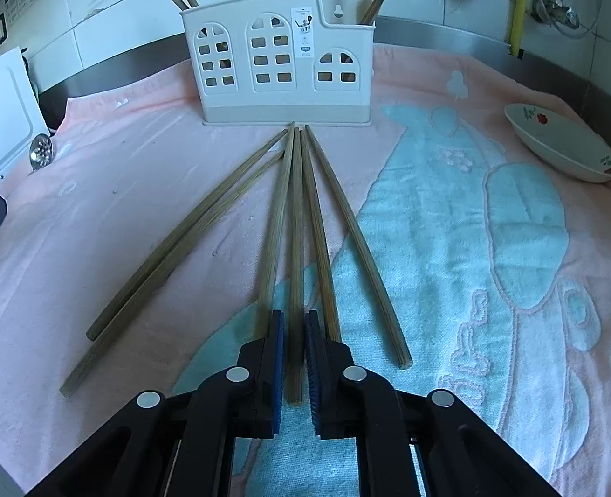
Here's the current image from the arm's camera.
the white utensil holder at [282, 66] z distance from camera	23.3 centimeters.
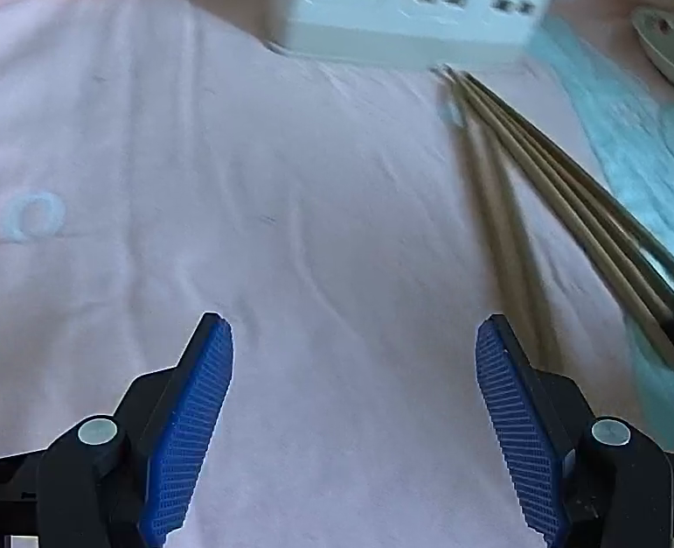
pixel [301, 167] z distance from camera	25.1 centimeters.
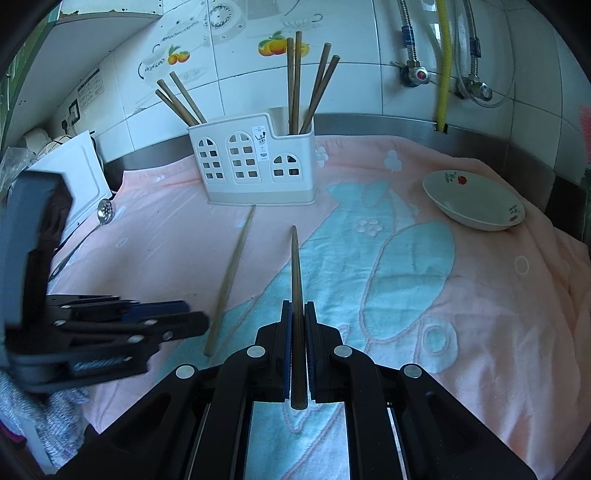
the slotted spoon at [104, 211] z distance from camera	39.5 centimeters.
